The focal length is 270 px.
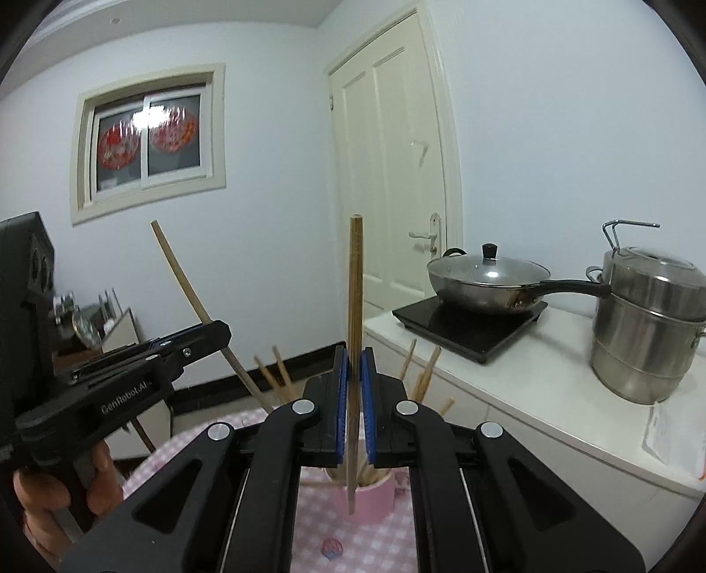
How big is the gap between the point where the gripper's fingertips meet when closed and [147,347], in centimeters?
13.8

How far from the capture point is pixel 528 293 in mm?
462

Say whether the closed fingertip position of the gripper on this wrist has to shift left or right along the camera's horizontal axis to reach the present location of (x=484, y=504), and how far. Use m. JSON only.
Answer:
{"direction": "right", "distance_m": 0.032}

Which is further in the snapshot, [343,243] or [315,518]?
[343,243]

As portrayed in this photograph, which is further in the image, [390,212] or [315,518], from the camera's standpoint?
[390,212]

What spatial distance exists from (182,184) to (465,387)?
1611mm

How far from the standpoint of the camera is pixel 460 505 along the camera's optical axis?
0.135 ft

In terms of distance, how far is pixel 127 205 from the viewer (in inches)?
43.42

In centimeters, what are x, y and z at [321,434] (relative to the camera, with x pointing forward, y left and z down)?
(7.1, 0.9, 4.3)

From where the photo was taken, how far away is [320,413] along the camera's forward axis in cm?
7.8

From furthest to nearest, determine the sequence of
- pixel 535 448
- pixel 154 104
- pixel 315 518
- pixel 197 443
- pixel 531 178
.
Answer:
pixel 154 104 → pixel 531 178 → pixel 535 448 → pixel 315 518 → pixel 197 443

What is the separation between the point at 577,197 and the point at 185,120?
1938 millimetres

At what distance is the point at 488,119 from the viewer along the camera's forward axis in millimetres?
695

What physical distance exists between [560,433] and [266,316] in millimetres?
1635

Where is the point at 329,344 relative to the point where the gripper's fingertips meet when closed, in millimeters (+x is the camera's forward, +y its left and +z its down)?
(1815, 163, 378)

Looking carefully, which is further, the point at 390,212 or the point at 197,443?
the point at 390,212

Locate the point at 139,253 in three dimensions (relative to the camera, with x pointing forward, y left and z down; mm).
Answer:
(1198, 1202, -192)

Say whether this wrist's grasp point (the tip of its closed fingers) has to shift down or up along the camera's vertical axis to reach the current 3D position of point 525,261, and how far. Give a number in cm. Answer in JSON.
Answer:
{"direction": "up", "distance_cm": 10.8}

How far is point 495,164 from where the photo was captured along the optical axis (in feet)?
2.412

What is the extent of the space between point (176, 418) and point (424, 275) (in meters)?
1.688

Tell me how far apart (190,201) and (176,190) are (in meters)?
0.116

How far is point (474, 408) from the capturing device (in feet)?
1.375

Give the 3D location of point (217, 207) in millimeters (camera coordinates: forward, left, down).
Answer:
(1385, 767, -457)

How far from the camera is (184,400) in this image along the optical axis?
145.7 cm

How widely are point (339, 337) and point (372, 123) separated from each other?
4.714 feet

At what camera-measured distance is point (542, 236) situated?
26.09 inches

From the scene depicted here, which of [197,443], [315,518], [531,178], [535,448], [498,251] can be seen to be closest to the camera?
[197,443]
